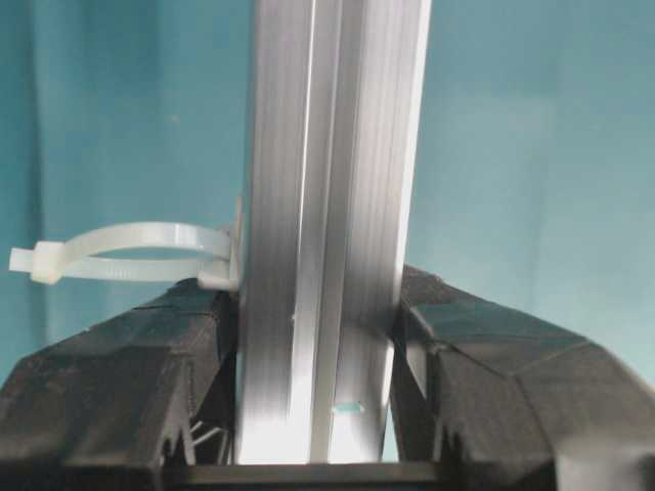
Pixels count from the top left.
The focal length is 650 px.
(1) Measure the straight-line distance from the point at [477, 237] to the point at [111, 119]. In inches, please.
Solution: 10.1 in
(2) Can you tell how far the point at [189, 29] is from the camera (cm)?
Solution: 40.3 cm
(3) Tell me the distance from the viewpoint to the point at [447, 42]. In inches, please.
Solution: 16.1 in
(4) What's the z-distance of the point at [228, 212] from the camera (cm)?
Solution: 43.9 cm
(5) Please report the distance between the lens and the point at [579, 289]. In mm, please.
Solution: 462 mm
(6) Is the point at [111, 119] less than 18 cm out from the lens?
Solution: no
